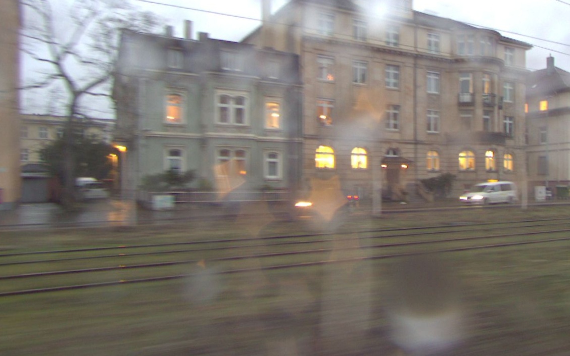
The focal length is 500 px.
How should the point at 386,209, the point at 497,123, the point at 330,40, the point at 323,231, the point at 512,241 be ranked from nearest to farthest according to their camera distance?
1. the point at 330,40
2. the point at 512,241
3. the point at 323,231
4. the point at 386,209
5. the point at 497,123

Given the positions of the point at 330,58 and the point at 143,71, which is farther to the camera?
the point at 143,71

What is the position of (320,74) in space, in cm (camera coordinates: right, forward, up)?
(306, 4263, 857)

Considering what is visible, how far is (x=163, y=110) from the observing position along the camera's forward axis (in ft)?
121

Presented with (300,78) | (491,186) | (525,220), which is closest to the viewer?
(525,220)

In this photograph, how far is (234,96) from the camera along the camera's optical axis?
39665 millimetres

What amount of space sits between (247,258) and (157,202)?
24.4m

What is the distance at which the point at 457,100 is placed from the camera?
157 ft

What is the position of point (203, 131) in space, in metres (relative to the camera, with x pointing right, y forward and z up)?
(-5.82, 37.02, 3.30)

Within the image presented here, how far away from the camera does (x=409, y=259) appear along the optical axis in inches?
362

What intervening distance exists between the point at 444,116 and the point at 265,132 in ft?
63.3

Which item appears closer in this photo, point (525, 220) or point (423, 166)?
point (525, 220)

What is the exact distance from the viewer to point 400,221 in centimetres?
1696

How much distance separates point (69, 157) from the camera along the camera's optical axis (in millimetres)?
32473

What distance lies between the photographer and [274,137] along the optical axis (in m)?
40.6

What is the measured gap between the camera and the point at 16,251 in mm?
11268

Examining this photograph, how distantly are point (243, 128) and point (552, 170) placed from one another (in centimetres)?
4098

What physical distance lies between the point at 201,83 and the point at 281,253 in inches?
1146

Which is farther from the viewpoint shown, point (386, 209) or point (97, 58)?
point (97, 58)

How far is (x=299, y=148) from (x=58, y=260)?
3241 centimetres

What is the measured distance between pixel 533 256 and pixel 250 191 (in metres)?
30.2

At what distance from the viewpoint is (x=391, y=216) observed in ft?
62.4

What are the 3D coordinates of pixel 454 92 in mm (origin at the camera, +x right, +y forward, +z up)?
(16868, 48087, 8197)
